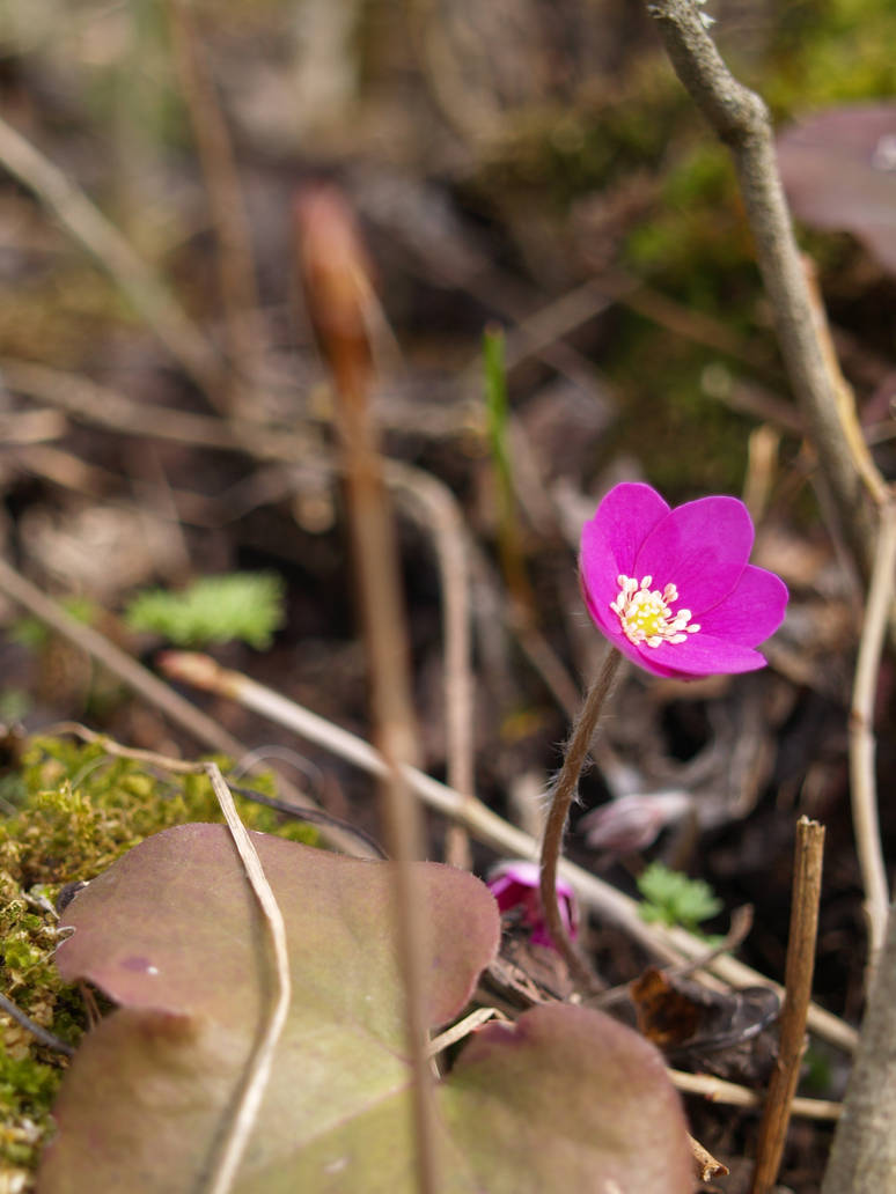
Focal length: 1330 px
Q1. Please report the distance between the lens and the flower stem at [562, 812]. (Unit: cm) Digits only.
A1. 14.5

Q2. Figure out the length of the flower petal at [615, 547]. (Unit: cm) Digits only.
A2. 1.6

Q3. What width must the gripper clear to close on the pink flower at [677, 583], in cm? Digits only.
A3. 2.5

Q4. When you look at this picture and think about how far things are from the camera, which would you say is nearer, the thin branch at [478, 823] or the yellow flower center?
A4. yellow flower center

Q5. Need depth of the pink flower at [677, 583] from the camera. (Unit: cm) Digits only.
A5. 15.6

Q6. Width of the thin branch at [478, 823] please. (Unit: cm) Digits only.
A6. 0.4

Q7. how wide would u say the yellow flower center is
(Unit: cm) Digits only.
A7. 1.0

